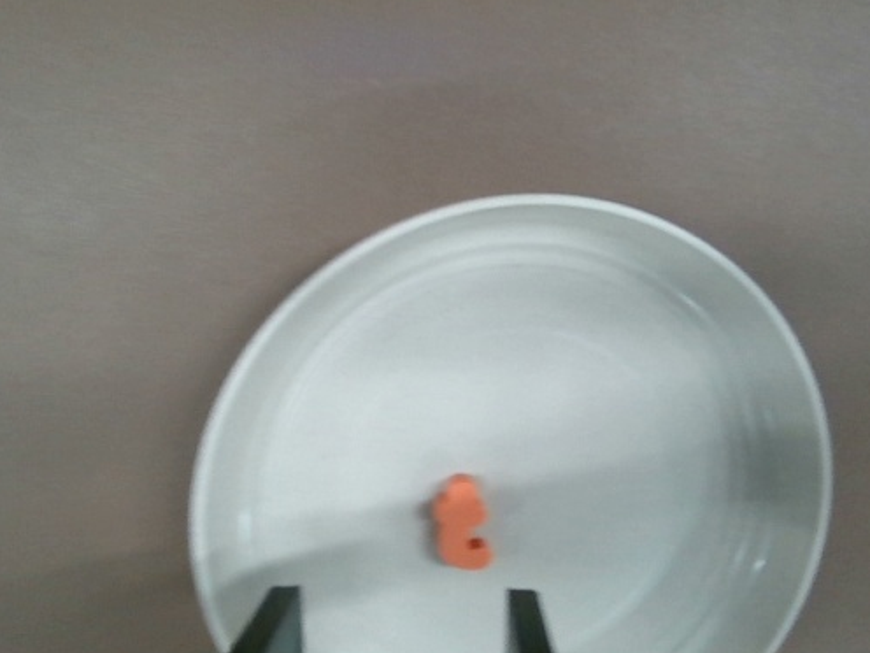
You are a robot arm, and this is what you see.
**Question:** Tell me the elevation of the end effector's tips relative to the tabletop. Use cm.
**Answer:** 7 centimetres

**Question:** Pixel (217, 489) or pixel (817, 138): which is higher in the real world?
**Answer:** Pixel (217, 489)

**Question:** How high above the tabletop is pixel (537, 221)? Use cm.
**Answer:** 2 centimetres

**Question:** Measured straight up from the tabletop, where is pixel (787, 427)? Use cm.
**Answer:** 2 centimetres

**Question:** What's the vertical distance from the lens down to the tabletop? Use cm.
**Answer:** 21 centimetres

